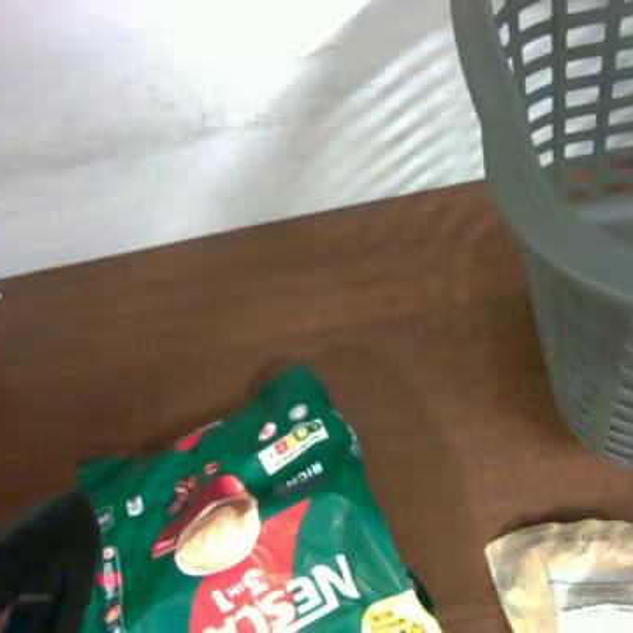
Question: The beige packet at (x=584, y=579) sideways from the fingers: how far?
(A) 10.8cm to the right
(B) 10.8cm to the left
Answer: A

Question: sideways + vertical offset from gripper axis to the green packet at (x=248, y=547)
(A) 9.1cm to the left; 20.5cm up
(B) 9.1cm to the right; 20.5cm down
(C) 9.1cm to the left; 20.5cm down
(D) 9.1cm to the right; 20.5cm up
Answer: C

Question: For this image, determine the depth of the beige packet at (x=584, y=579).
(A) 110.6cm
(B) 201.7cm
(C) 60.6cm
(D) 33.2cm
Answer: D

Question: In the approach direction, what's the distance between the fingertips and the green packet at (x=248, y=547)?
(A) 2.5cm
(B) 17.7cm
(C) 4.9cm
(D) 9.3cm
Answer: B

